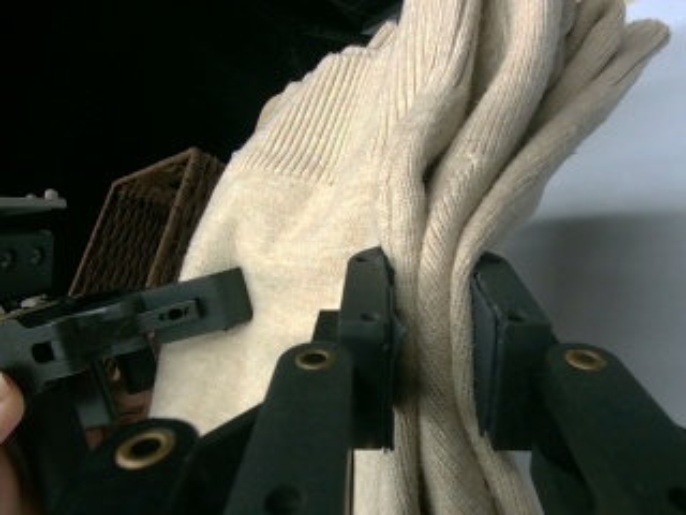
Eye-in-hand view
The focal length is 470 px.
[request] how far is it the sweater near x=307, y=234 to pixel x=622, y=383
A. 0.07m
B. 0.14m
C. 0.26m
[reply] B
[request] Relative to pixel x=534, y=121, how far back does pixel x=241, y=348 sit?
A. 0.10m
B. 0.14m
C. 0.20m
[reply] A
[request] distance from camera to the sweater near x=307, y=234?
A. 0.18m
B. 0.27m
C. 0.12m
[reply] A
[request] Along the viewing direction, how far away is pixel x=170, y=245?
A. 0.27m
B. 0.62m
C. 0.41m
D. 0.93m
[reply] C
